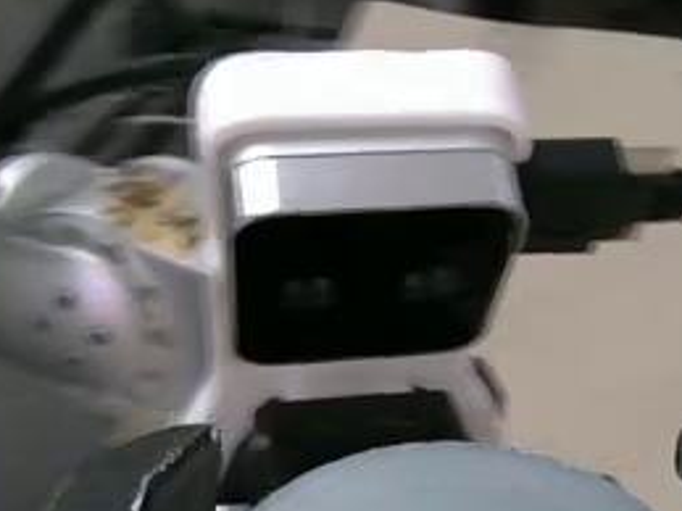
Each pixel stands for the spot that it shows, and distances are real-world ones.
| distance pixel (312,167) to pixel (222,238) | 1.6 centimetres |
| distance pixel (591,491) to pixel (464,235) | 5.2 centimetres |
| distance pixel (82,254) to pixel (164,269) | 2.3 centimetres |
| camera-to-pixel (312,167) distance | 13.8 centimetres |
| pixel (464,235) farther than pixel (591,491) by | 4.5 centimetres |
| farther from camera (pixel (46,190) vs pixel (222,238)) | pixel (46,190) |
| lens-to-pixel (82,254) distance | 26.1 centimetres |
